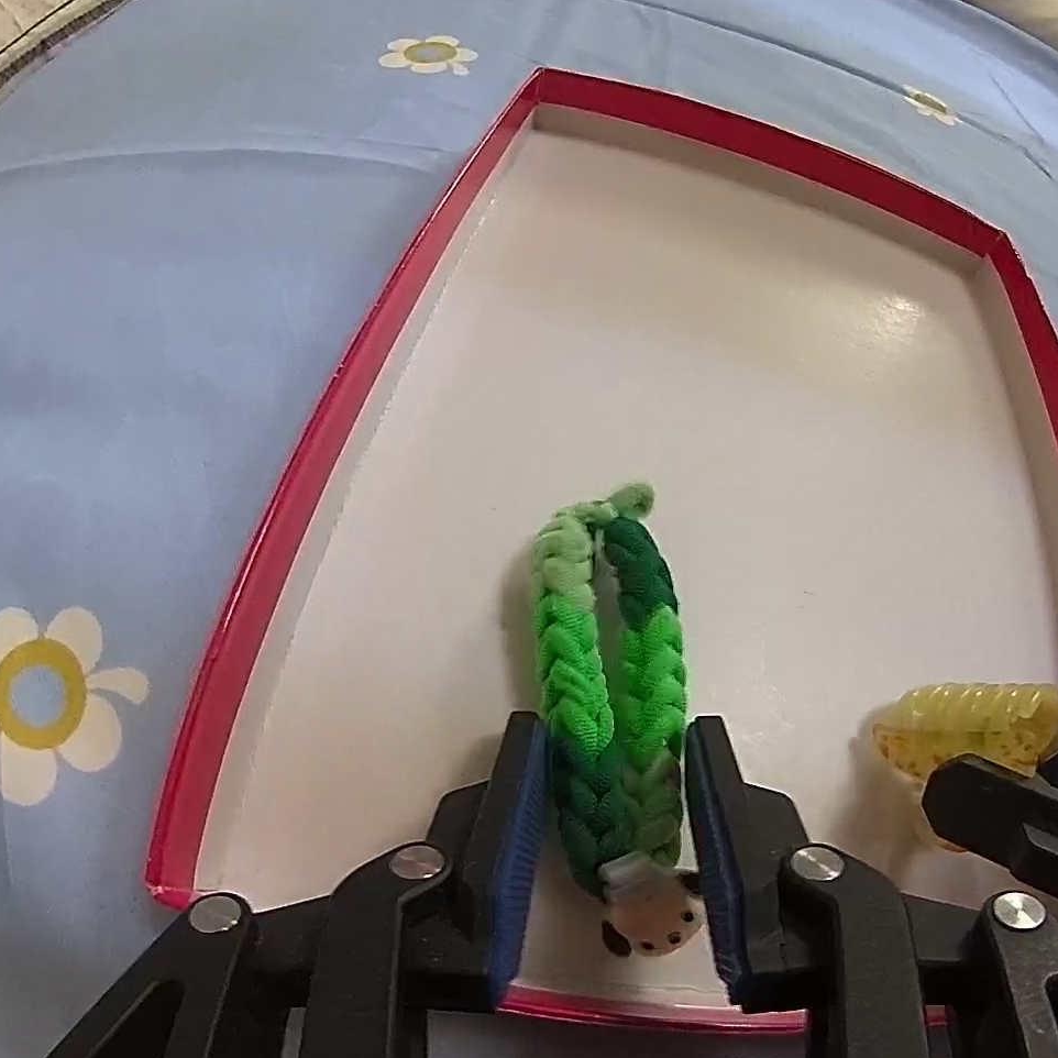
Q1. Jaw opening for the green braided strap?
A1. 27 mm

